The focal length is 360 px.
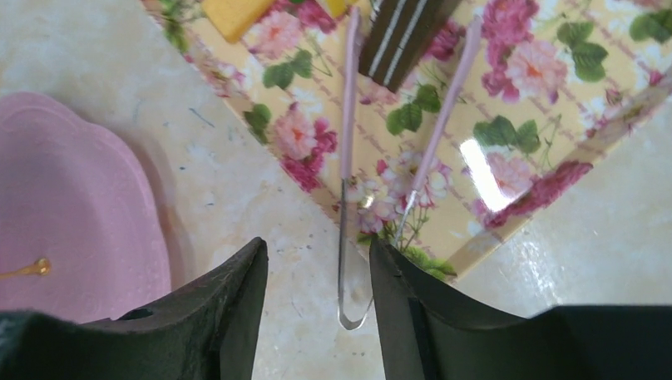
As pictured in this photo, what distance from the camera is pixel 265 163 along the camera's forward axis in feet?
0.800

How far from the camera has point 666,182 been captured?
195 millimetres

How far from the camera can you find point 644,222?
0.196 m

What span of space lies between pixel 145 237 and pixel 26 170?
0.126m

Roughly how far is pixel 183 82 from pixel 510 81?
0.218 meters

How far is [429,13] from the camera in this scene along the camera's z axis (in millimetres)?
185

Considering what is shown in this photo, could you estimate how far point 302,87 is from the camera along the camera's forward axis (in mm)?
235

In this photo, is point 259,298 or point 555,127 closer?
point 259,298

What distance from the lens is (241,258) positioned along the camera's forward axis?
117 millimetres

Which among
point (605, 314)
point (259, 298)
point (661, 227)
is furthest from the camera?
point (661, 227)

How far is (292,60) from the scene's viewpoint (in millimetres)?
236

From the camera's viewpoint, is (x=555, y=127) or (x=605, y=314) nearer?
(x=605, y=314)

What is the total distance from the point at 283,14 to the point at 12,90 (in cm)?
24.4

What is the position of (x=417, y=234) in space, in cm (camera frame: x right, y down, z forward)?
(4.9, 2.7, 21.9)

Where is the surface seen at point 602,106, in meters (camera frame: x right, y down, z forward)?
(0.147, -0.046, 0.199)

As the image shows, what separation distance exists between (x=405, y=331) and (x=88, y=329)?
66 mm

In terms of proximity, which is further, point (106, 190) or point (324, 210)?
point (106, 190)

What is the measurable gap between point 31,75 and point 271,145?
0.747ft

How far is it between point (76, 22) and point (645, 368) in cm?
37.2

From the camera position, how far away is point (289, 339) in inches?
9.34

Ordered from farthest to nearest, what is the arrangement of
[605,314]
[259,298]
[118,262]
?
1. [118,262]
2. [259,298]
3. [605,314]

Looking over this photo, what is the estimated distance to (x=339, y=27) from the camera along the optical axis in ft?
0.753

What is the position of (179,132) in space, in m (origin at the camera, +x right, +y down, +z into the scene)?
(-0.114, -0.042, 0.259)
